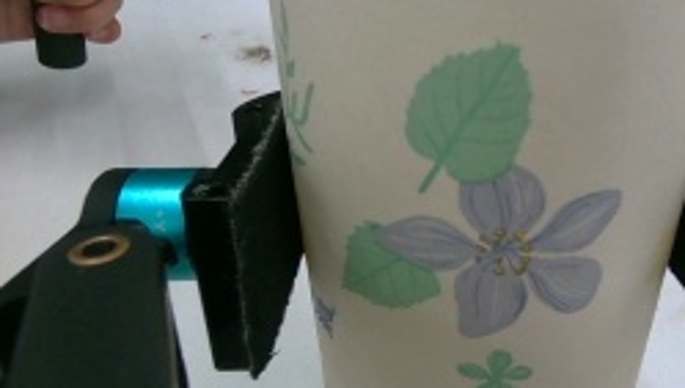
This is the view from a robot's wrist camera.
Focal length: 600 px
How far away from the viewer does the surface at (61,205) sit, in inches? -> around 12.0 in
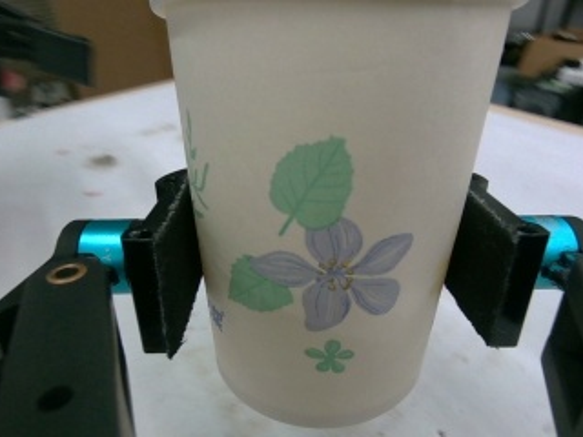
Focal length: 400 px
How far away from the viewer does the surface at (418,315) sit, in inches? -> around 3.5 in
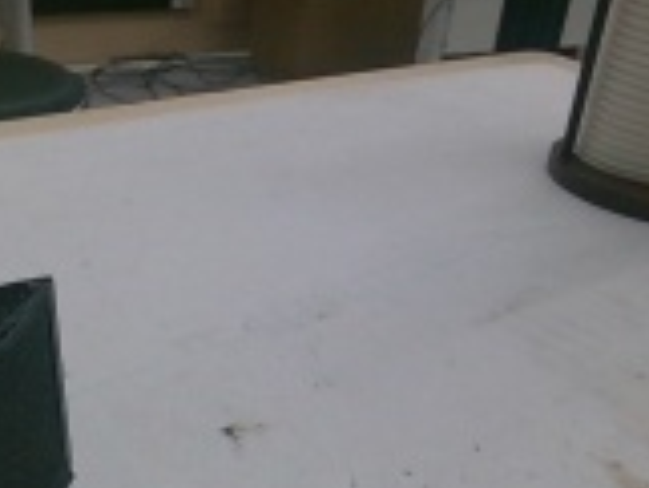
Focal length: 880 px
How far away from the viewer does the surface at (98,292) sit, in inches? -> around 12.2 in
